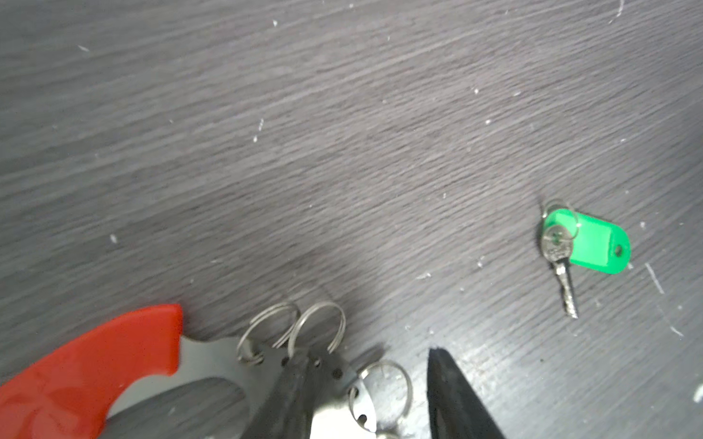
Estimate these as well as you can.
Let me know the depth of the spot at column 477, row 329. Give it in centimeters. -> About 13.7 centimeters from the camera.
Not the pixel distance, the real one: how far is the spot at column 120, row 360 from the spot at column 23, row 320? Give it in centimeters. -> roughly 3.3 centimeters
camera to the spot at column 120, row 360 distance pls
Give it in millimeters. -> The spot at column 120, row 360 sits about 109 millimeters away.
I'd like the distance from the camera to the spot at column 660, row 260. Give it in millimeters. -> Roughly 157 millimeters.
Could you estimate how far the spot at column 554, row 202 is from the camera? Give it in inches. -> The depth is 5.7 inches.
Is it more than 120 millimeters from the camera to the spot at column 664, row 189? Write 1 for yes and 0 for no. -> 1
